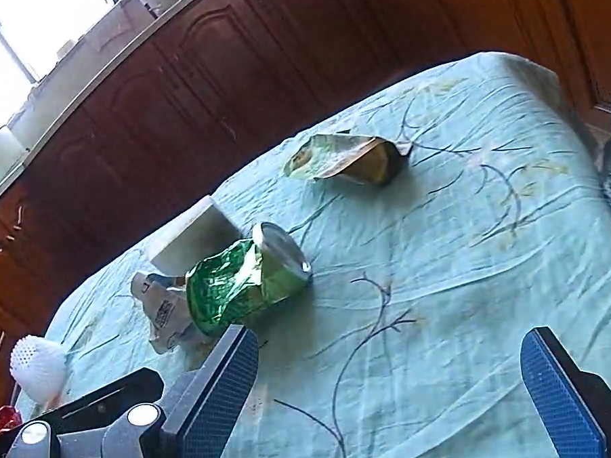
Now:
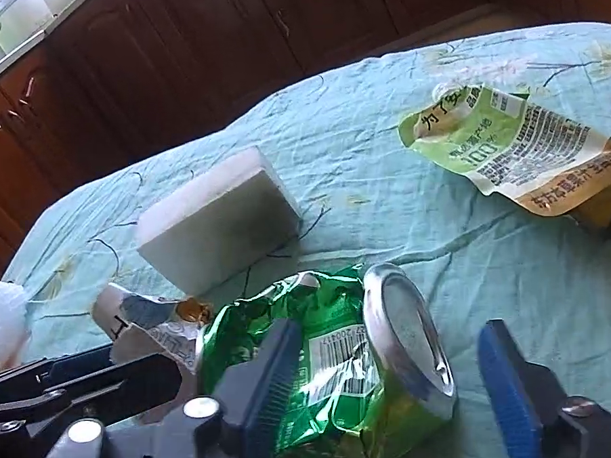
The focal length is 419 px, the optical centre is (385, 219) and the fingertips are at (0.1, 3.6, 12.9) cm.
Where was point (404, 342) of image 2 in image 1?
[274, 245]
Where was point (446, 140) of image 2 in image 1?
[305, 167]
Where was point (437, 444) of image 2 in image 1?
[303, 294]
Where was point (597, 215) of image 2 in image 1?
[374, 176]
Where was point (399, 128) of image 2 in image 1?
[283, 169]
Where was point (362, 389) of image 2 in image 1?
[256, 267]
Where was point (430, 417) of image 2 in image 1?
[294, 277]
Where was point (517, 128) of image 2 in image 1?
[333, 148]
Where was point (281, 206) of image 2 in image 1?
[228, 226]
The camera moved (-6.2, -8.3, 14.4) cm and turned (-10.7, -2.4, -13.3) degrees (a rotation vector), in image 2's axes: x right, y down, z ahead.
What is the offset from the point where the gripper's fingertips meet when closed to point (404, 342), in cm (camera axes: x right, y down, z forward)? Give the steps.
Match in image 1: (274, 245)
Lens distortion: small
With the camera's turn undone = (274, 245) rotated by (10.7, 2.4, 13.3) degrees = (297, 143)
Parallax in y = 143 - 342 = -199 px
Pixels from centre = 143 - 219 = -76 px
Depth = (focal length × move down - pixels from centre × move ahead) / parallax = (419 × (-8.3) - (-76) × 14.4) / (-199) = (-3477.7 - (-1094.4)) / (-199) = -2383.3 / (-199) = 12.0 cm
Right of the camera = (x - centre x) × depth / focal length = (404 - 385) × 12.0 / 419 = 0.5 cm
Down from the camera = (y - centre y) × depth / focal length = (342 - 219) × 12.0 / 419 = 3.5 cm
Offset = (right, down, depth) - fingertips = (0.5, 3.5, 12.0) - (0.1, 3.6, 12.9) = (0.4, -0.1, -0.9) cm
Would the fingertips close on that exact spot? yes
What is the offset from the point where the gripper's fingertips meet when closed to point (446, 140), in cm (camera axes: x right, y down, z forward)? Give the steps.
Match in image 1: (305, 167)
Lens distortion: small
With the camera's turn undone = (305, 167) rotated by (10.7, 2.4, 13.3) degrees = (344, 70)
Parallax in x = 344 - 446 = -102 px
Pixels from centre = 344 - 385 = -41 px
Depth = (focal length × move right - pixels from centre × move ahead) / parallax = (419 × (-6.2) - (-41) × 14.4) / (-102) = (-2597.8 - (-590.4)) / (-102) = -2007.4 / (-102) = 19.7 cm
Right of the camera = (x - centre x) × depth / focal length = (446 - 385) × 19.7 / 419 = 2.9 cm
Down from the camera = (y - centre y) × depth / focal length = (140 - 219) × 19.7 / 419 = -3.7 cm
Offset = (right, down, depth) - fingertips = (2.9, -3.7, 19.7) - (0.1, 3.6, 12.9) = (2.8, -7.3, 6.8) cm
Would the fingertips close on that exact spot? no
